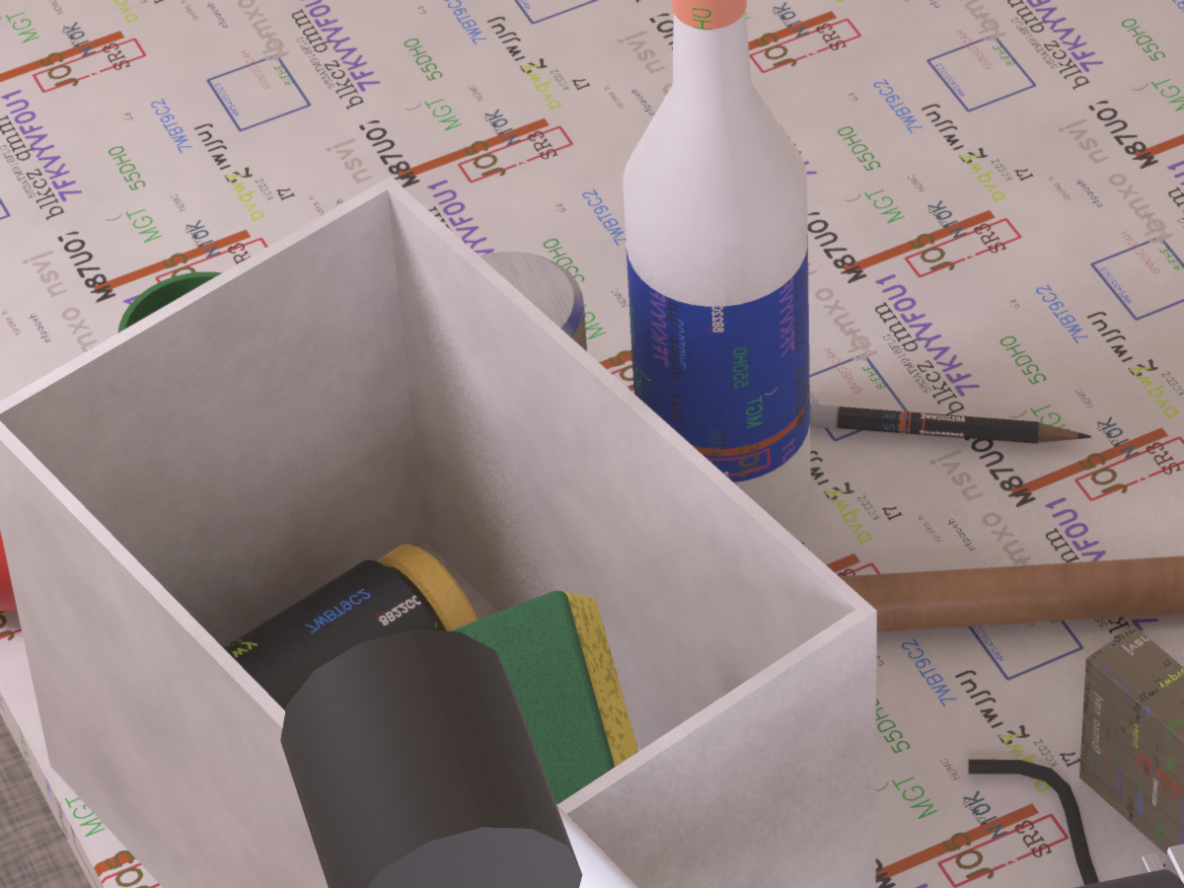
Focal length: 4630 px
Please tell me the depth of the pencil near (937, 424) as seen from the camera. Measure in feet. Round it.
7
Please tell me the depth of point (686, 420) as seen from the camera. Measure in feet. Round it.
6
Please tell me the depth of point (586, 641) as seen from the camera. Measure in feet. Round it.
6
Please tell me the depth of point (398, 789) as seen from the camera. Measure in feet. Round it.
5
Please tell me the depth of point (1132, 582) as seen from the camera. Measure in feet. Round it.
6
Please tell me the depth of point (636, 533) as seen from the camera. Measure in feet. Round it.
6
